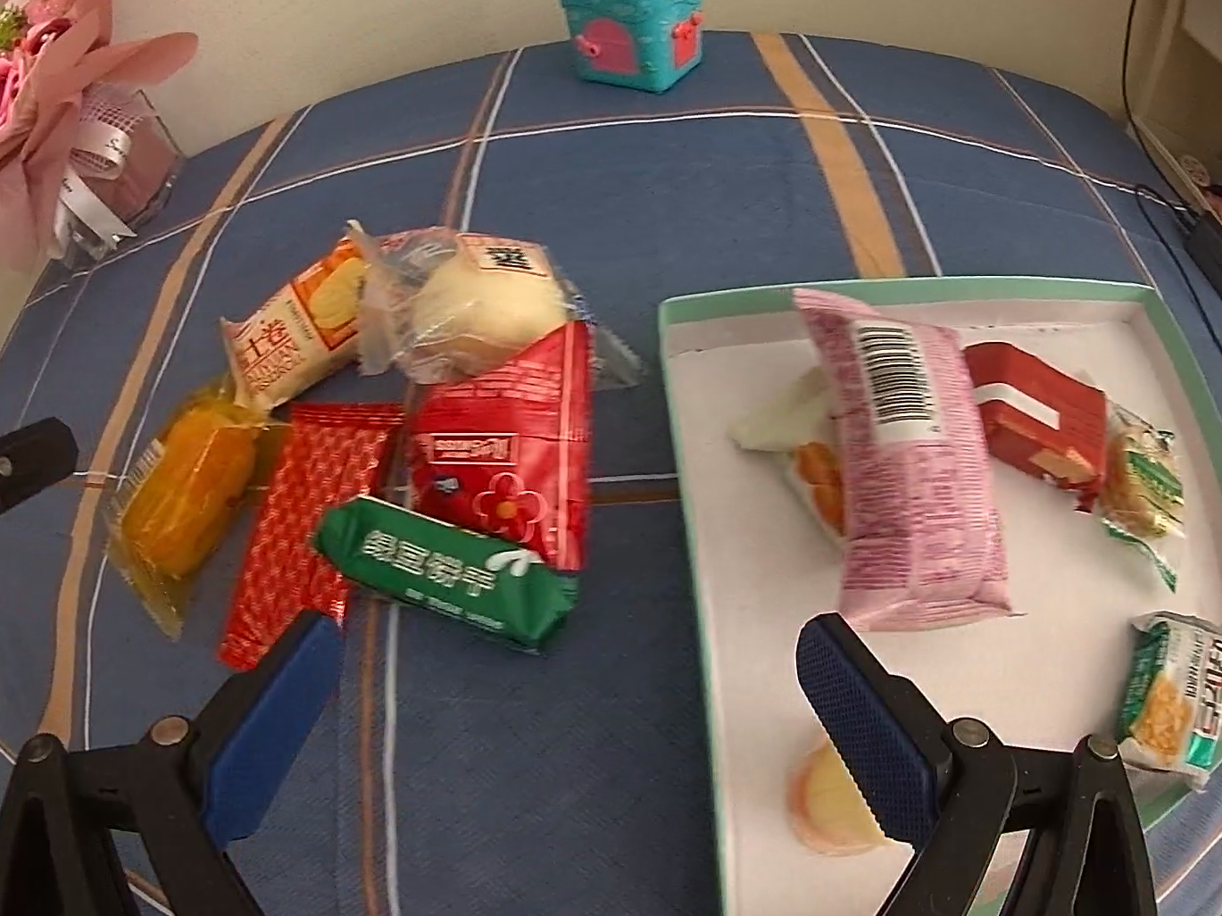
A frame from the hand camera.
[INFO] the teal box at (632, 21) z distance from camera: 25.4cm
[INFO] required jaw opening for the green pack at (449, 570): 2.4cm
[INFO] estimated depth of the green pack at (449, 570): 14.6cm
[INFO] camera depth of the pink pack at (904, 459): 12.1cm
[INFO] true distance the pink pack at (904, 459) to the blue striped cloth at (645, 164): 21.2cm
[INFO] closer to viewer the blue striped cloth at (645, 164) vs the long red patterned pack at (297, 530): The long red patterned pack
